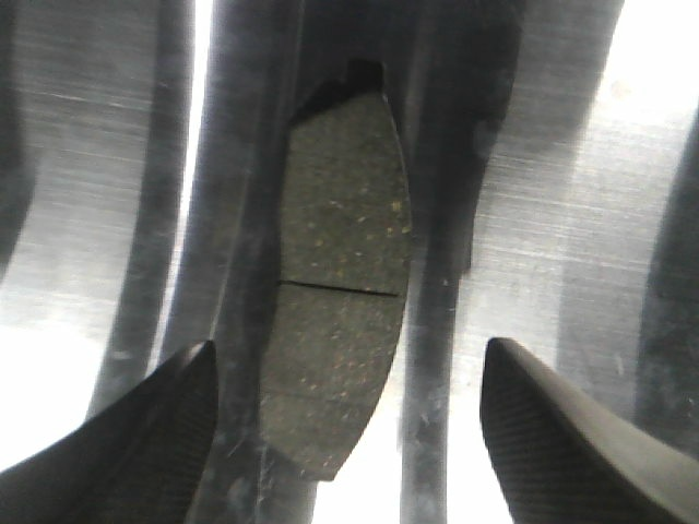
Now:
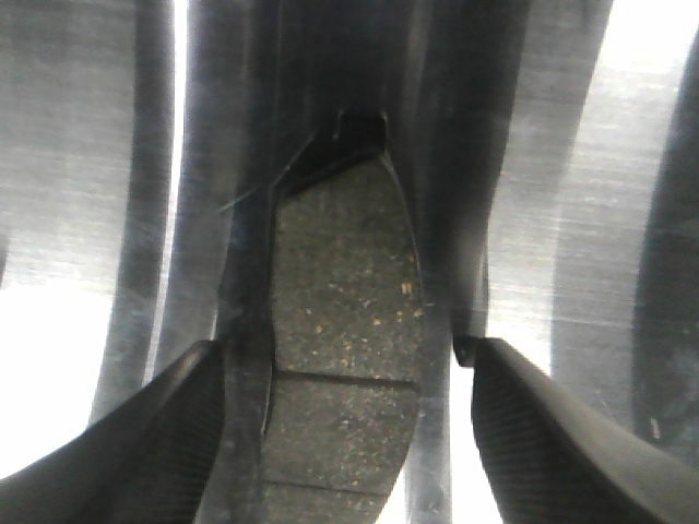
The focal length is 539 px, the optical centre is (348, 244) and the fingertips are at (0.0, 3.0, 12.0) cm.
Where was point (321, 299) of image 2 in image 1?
[323, 214]
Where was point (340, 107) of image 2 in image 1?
[347, 56]
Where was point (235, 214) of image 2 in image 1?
[252, 146]
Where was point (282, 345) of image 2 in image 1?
[286, 256]
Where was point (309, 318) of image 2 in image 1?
[311, 232]
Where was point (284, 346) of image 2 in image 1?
[288, 257]
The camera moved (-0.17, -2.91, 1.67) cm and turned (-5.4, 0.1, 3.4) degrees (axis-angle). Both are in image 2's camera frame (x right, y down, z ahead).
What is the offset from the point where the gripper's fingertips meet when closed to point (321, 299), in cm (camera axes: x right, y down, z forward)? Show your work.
Same point in image 1: (323, 214)
Lens distortion: small
With the camera's turn undone = (323, 214) rotated by (5.4, -0.1, -3.4) degrees = (319, 164)
Disparity in y = 164 - 299 = -135 px
Pixels from centre = 164 - 244 = -80 px
Depth = (focal length * move down - pixels from centre * move ahead) / disparity = (539 * (-2.91) - (-80) * 1.67) / (-135) = (-1568.49 - (-133.6)) / (-135) = -1434.89 / (-135) = 10.6 cm
Right of the camera = (x - centre x) * depth / focal length = (321 - 348) * 10.6 / 539 = -0.5 cm
Down from the camera = (y - centre y) * depth / focal length = (299 - 244) * 10.6 / 539 = 1.1 cm
From the fingertips = (right, down, depth) - fingertips = (-0.5, 1.1, 10.6) - (0.0, 3.0, 12.0) = (-0.5, -1.9, -1.4) cm
Between the fingers? no
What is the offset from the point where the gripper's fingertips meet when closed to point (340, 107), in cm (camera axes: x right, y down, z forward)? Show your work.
Same point in image 1: (347, 56)
Lens distortion: small
With the camera's turn undone = (347, 56) rotated by (5.4, -0.1, -3.4) degrees = (333, -3)
Disparity in y = -3 - 107 = -110 px
Pixels from centre = -3 - 244 = -247 px
Depth = (focal length * move down - pixels from centre * move ahead) / disparity = (539 * (-2.91) - (-247) * 1.67) / (-110) = (-1568.49 - (-412.49)) / (-110) = -1156 / (-110) = 10.5 cm
Right of the camera = (x - centre x) * depth / focal length = (340 - 348) * 10.5 / 539 = -0.2 cm
Down from the camera = (y - centre y) * depth / focal length = (107 - 244) * 10.5 / 539 = -2.7 cm
From the fingertips = (right, down, depth) - fingertips = (-0.2, -2.7, 10.5) - (0.0, 3.0, 12.0) = (-0.2, -5.7, -1.5) cm
Between the fingers? no
